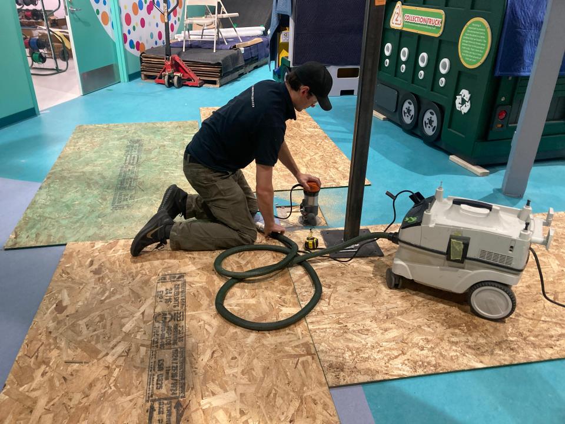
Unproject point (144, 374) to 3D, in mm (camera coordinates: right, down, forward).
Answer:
(-635, 746, 2020)

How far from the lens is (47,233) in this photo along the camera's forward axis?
321cm

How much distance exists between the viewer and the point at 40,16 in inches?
379

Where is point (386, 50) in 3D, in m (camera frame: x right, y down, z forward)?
(1.35, -2.11, 5.72)

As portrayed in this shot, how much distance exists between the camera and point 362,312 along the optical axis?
2.44 metres

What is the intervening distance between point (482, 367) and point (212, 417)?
130cm

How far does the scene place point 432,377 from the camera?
81.9 inches

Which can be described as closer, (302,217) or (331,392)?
(331,392)

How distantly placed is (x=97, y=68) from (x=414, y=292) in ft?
23.1

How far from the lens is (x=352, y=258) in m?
2.92

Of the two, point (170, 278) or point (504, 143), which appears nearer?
point (170, 278)

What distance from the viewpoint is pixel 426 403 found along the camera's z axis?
6.41 ft

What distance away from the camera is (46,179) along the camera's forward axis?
407 cm

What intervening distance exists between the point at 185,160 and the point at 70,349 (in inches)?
53.8

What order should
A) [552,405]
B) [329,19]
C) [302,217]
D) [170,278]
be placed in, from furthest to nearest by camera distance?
[329,19] > [302,217] > [170,278] > [552,405]

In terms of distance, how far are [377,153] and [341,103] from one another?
2.28 metres

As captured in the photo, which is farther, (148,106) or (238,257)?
(148,106)

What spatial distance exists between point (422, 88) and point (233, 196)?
3.15 m

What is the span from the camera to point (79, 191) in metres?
3.85

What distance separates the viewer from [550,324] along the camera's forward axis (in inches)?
93.8

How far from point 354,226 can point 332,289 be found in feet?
1.76

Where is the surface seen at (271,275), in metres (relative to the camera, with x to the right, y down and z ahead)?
(-0.07, 0.40, 2.74)

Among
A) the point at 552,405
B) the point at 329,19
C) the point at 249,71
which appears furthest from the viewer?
the point at 249,71
